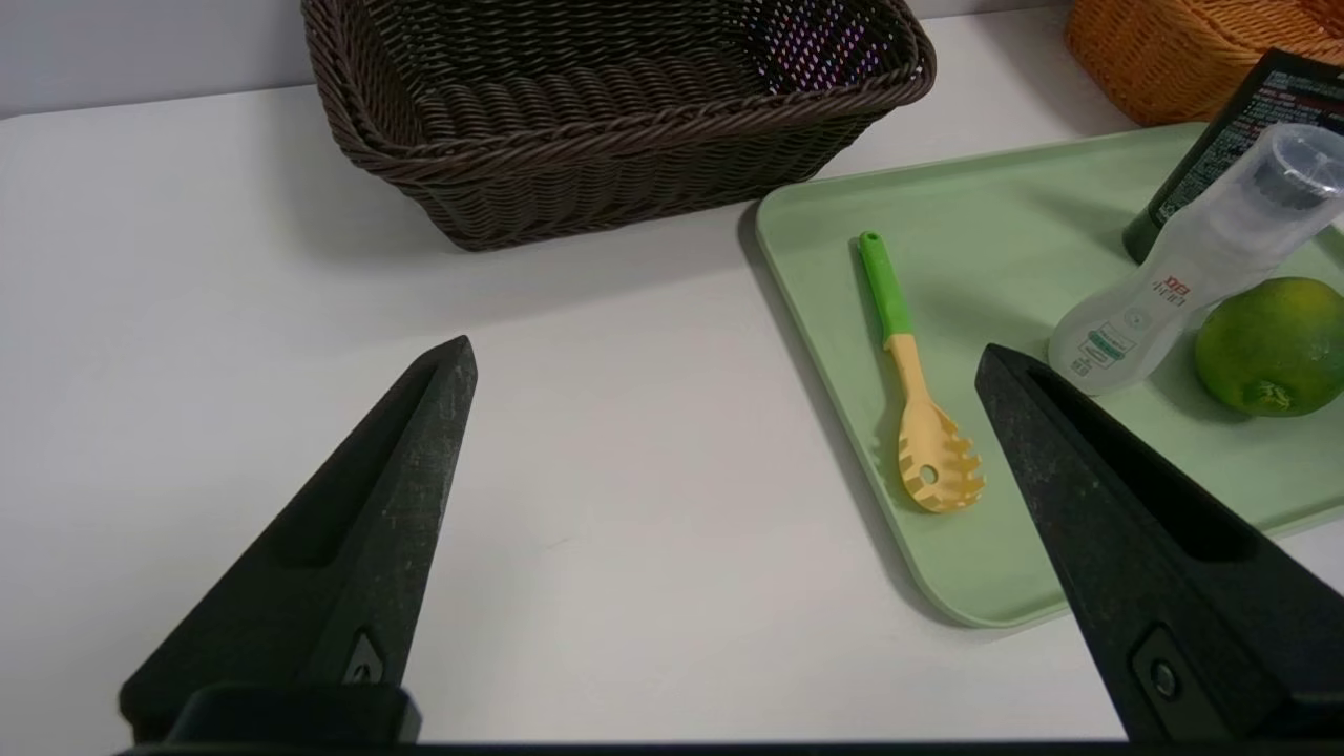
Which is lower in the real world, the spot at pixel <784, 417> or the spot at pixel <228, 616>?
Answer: The spot at pixel <784, 417>
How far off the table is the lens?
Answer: Approx. 30.1 centimeters
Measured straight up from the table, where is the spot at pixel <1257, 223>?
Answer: Approx. 13.0 centimeters
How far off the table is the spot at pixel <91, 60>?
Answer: Approx. 3.0 centimeters
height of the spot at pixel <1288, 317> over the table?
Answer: Approx. 5.9 centimeters
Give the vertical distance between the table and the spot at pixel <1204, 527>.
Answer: Approx. 22.9 centimeters
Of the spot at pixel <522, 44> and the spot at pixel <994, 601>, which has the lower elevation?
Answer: The spot at pixel <994, 601>
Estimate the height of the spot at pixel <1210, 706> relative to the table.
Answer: Approx. 23.0 centimeters
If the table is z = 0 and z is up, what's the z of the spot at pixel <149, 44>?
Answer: Approx. 3.6 centimeters
